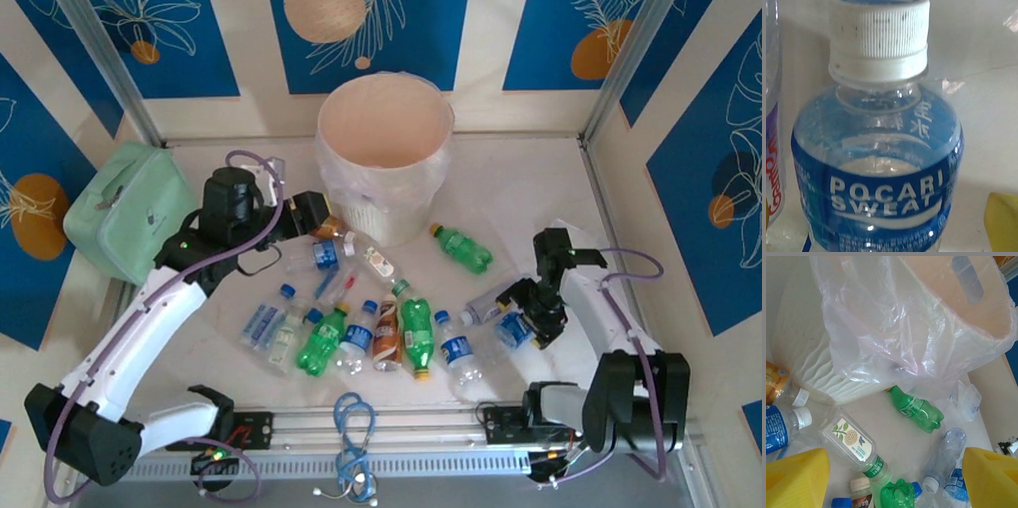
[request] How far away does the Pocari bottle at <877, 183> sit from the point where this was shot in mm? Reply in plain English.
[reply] 77 mm, roughly.
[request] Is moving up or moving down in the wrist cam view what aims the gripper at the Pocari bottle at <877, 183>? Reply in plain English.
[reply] In the picture, up.
